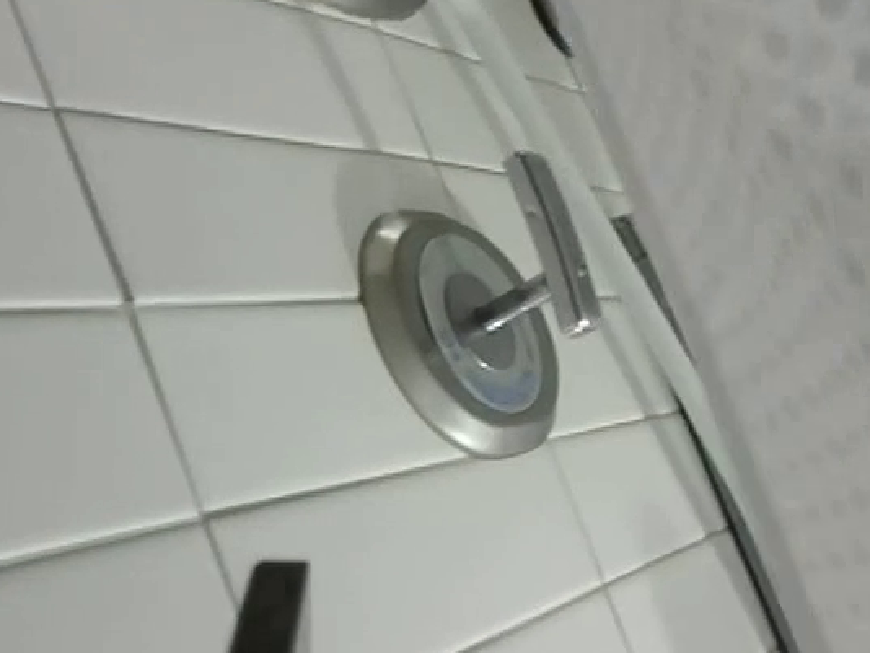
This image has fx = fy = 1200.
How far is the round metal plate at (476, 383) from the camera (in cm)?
51.0
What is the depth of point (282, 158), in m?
0.470
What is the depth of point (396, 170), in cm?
53.2
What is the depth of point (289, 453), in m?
0.407
